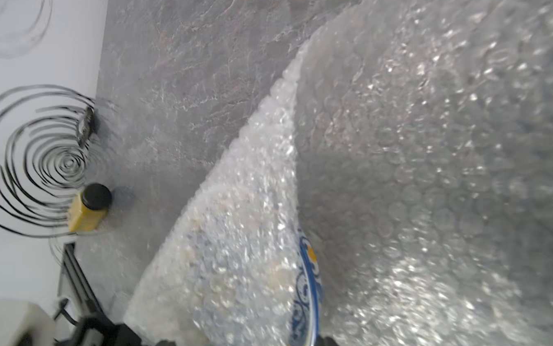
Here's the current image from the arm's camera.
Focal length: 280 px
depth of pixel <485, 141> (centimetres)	14.0
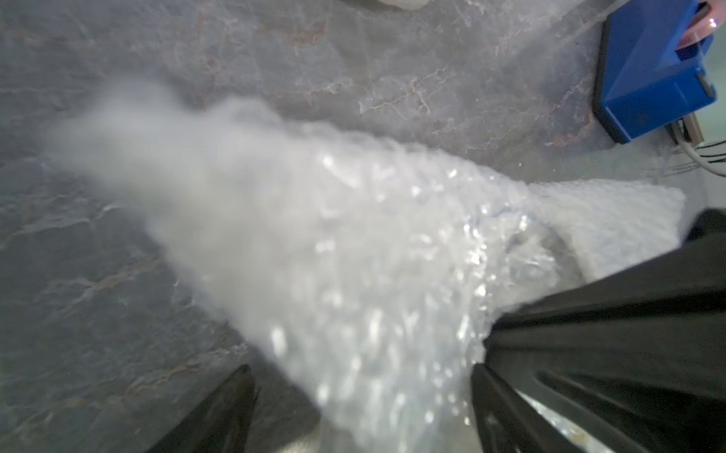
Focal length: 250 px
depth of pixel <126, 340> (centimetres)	8.4
